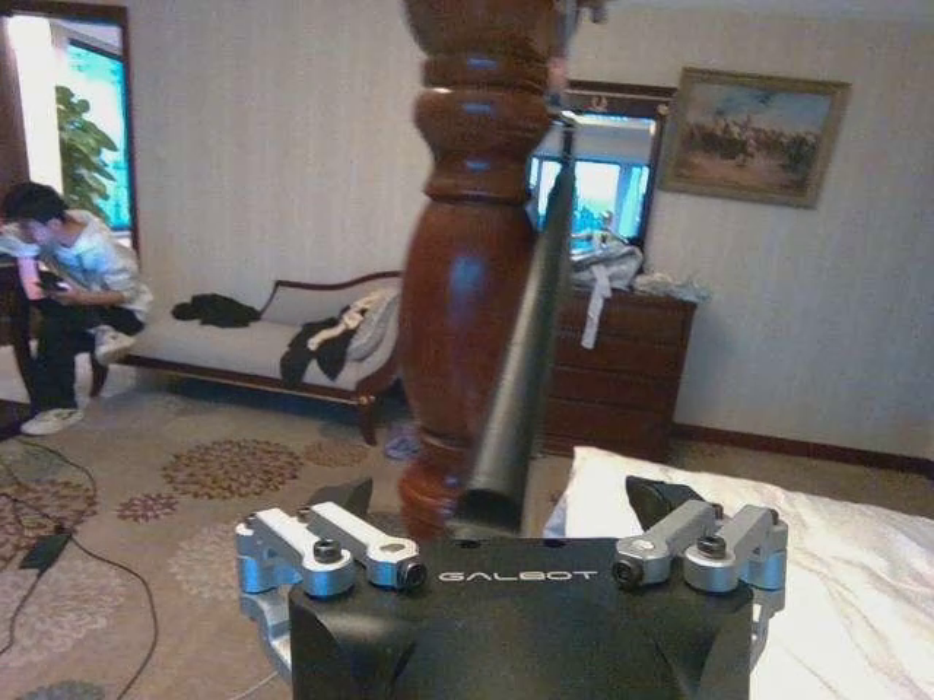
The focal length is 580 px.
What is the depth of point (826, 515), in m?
1.35
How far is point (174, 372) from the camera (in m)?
3.02
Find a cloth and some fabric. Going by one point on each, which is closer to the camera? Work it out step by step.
Cloth: pixel (215, 309), depth: about 348.5 cm
Fabric: pixel (851, 635), depth: about 95.3 cm
Compare the depths: 95.3 < 348.5
Answer: fabric
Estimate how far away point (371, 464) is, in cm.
271.8
